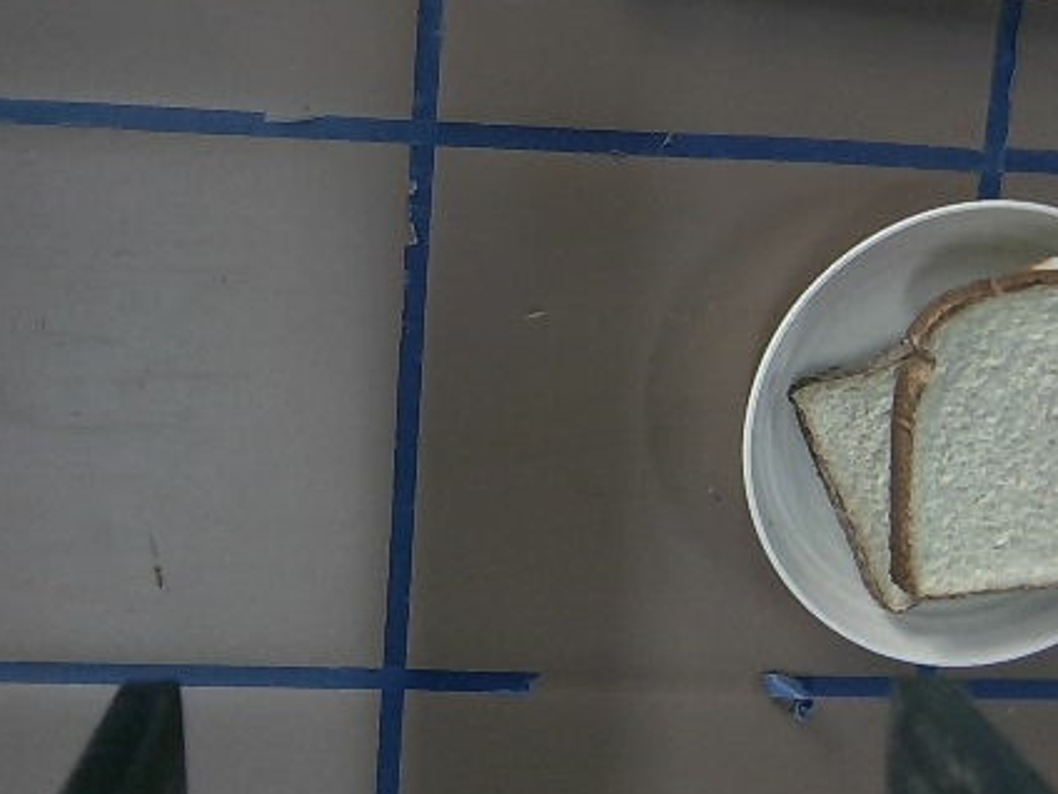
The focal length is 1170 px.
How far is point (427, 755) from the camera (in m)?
0.527
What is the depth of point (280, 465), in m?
0.494
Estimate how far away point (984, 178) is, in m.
0.486
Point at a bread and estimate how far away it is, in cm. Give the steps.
Location: (1031, 413)
Endpoints: (1031, 270), (1031, 585)
Span in pixels = 585 − 270 = 315 px
Physical span ≈ 13.0 cm
Depth = focal length × physical span / span in pixels = 1170 × 13.0 / 315 = 48.3 cm
